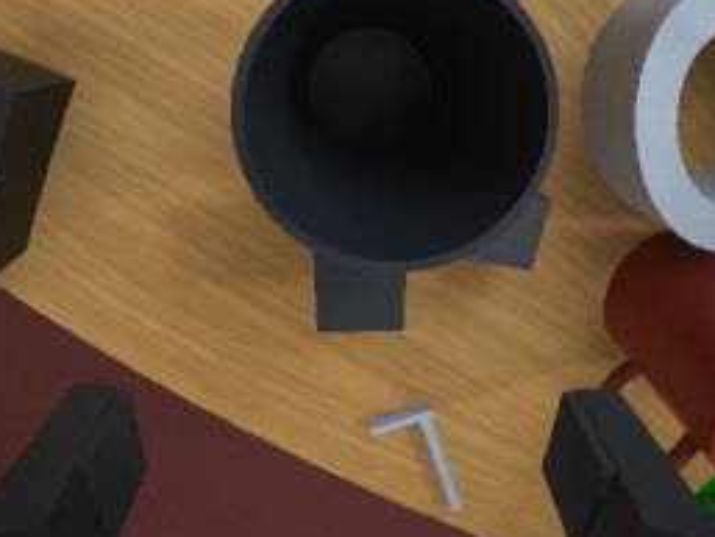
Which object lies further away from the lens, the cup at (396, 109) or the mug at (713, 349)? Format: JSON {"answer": "cup"}
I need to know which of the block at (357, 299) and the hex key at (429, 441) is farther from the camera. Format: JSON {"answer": "hex key"}
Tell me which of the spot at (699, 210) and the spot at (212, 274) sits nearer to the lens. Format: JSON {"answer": "spot at (699, 210)"}
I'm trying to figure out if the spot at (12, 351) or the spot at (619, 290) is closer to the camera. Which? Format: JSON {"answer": "spot at (619, 290)"}
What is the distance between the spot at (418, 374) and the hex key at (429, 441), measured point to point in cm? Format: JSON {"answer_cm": 3.9}
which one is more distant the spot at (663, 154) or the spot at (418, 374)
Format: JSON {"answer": "spot at (418, 374)"}
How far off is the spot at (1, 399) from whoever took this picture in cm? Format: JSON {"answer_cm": 123.4}
